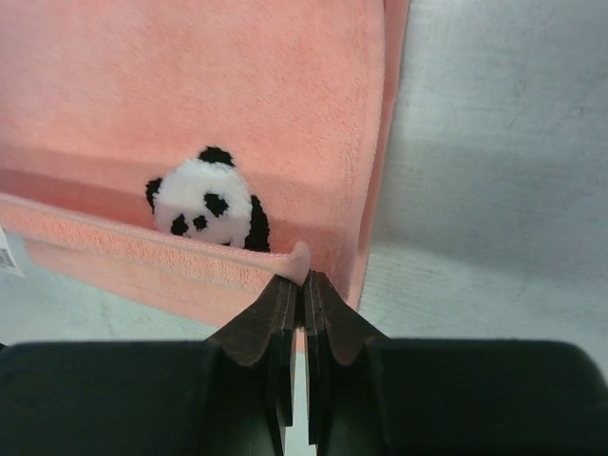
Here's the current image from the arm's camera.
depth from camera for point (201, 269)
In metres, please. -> 0.167 metres
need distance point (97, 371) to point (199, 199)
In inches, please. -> 6.4 inches
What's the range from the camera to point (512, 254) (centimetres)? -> 15.1 centimetres
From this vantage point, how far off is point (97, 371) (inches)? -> 1.2 inches
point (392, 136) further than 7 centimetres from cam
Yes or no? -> yes
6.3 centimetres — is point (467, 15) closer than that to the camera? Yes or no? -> no
